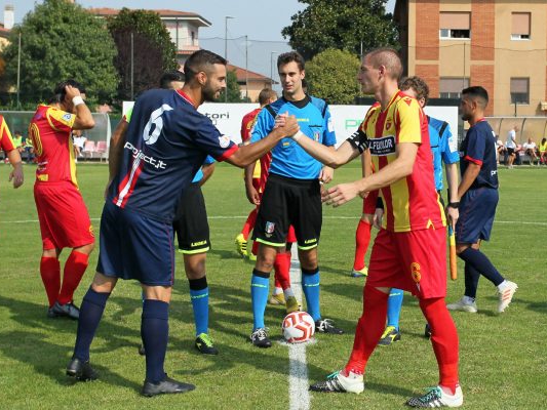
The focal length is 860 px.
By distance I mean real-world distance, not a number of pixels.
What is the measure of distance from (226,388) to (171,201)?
134 cm

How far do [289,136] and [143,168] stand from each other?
3.29 feet

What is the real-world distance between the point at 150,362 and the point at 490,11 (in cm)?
5589

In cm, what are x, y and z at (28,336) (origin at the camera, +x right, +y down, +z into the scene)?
(-214, 115, 751)

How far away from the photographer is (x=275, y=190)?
7516 millimetres

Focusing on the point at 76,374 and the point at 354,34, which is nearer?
the point at 76,374

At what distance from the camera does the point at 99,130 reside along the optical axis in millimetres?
46002

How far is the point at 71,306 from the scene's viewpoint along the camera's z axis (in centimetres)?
826

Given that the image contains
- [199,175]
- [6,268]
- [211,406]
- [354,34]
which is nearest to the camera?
[211,406]

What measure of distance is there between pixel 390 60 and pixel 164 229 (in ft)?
6.20

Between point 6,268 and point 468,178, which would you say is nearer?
point 468,178

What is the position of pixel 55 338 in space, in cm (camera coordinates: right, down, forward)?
(-188, 116, 746)

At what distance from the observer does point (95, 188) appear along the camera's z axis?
1017 inches

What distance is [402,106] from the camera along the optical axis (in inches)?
219

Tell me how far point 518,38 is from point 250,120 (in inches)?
1966

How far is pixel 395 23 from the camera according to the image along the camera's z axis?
61652 millimetres

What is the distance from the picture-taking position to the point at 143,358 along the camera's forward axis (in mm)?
6782

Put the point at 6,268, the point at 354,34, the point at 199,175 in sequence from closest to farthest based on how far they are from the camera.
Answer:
1. the point at 199,175
2. the point at 6,268
3. the point at 354,34

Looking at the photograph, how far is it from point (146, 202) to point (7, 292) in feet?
14.7

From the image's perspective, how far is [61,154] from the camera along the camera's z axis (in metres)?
8.34

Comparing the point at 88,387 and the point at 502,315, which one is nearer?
the point at 88,387

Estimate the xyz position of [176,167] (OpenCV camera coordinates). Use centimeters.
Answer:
(-66, -25, 583)

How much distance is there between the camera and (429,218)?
566 centimetres
